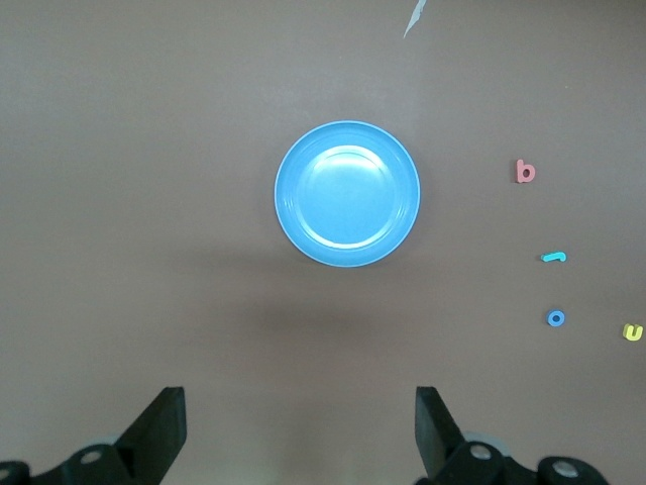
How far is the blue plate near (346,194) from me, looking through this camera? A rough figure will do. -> 547 mm
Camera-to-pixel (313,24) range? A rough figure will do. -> 512 mm
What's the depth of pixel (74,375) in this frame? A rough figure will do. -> 593 mm
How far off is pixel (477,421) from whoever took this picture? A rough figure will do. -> 614 mm
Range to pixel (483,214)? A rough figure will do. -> 560 mm
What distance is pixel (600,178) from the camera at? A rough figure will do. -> 551 mm
